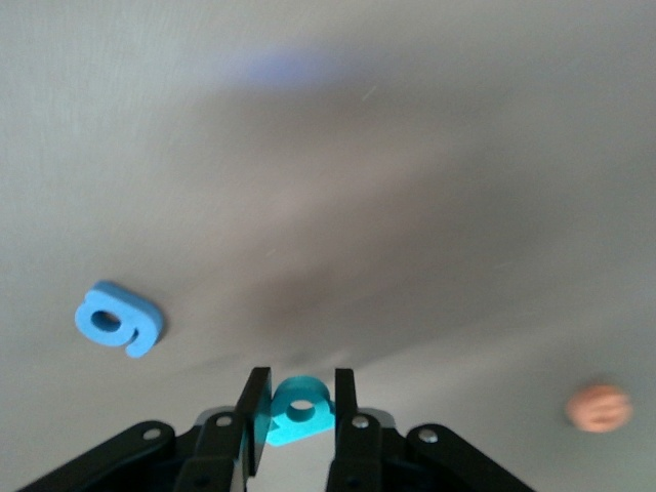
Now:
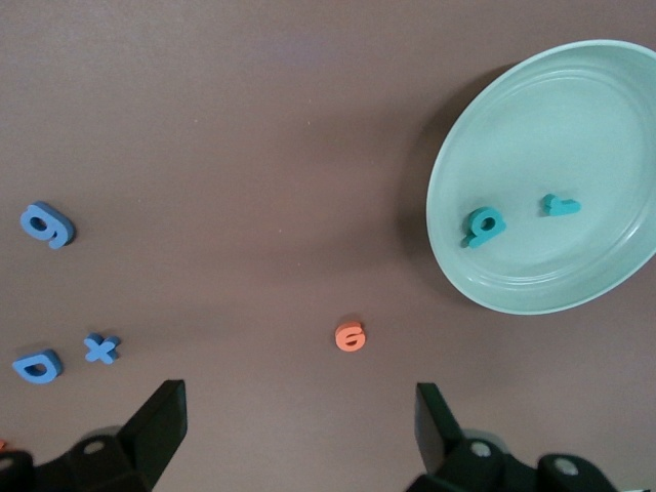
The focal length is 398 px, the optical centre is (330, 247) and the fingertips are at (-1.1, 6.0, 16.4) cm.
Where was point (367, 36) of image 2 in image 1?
out of view
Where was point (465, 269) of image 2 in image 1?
out of view
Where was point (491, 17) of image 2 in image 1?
out of view
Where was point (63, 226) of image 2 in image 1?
[146, 317]
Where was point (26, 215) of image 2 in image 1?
[84, 310]
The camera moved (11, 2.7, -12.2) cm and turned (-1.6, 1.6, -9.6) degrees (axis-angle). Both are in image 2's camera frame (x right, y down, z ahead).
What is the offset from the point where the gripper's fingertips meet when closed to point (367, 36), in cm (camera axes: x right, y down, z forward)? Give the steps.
Same point in image 1: out of view, so can't triangulate
Depth by eye ≈ 25.5 cm
Right of the camera ≈ 2.4 cm
Down from the camera ≈ -13.7 cm
From the fingertips = (right, down, depth) − fingertips = (2.4, -13.7, 25.5) − (-1.1, 6.0, 16.4) = (3.5, -19.7, 9.1) cm
Between the fingers? no
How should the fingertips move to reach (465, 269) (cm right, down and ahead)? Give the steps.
Same point in image 1: out of view, so can't triangulate
Depth by eye ≈ 31.4 cm
Right of the camera = (x − centre x) × depth / focal length = (465 − 330) × 31.4 / 398 = 10.7 cm
Down from the camera = (y − centre y) × depth / focal length = (269 − 247) × 31.4 / 398 = 1.7 cm
From the fingertips = (right, down, depth) − fingertips = (10.7, 1.7, 31.4) − (-1.1, 6.0, 16.4) = (11.8, -4.3, 15.0) cm
Between the fingers? no
